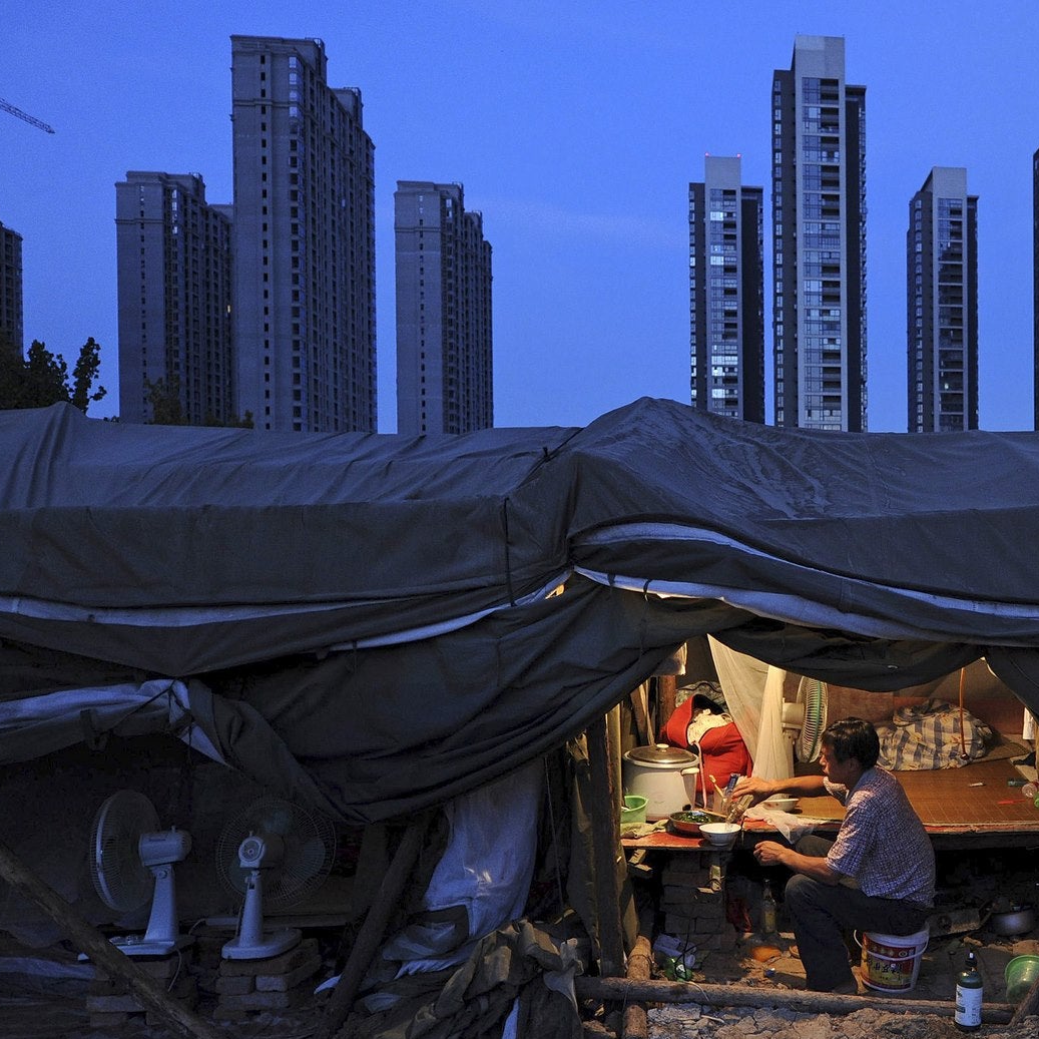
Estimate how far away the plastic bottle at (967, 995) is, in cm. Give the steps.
Opposite edges: (971, 949), (968, 1031)
Real size ≈ 38.9 cm
Size in the image = √((971 − 968)² + (1031 − 949)²) = 82 px
Focal length ≈ 1010 px
Depth = focal length × real size / size in the image = 1010 × 38.9 / 82 = 479.1 cm
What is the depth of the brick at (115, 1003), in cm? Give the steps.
Opposite edges: (85, 1005), (143, 1005)
Real size ≈ 29.5 cm
Size in the image = 143 − 85 = 58 px
Depth = focal length × real size / size in the image = 1010 × 29.5 / 58 = 513.7 cm
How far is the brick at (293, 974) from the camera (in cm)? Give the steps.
Opposite edges: (255, 988), (320, 966)
Real size ≈ 34.6 cm
Size in the image = √((320 − 255)² + (988 − 966)²) = 69 px
Depth = focal length × real size / size in the image = 1010 × 34.6 / 69 = 506.5 cm
